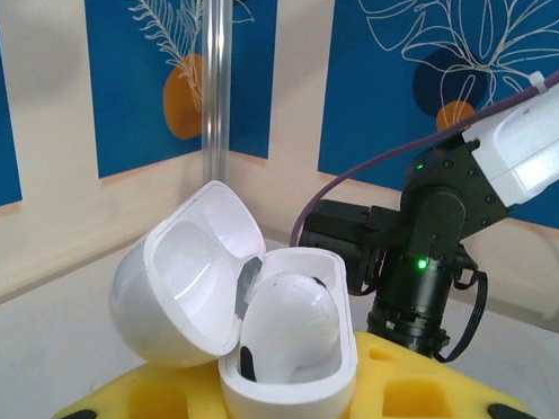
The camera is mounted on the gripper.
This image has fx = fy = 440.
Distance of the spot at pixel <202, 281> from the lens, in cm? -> 7.1 cm.
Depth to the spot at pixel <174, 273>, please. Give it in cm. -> 6.8 cm.
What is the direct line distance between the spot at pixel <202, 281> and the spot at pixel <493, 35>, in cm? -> 68.4 cm.
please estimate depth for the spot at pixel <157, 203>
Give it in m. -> 0.848 m.
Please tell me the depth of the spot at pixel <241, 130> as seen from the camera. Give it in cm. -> 89.8 cm.
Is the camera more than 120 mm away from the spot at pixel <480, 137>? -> Yep.
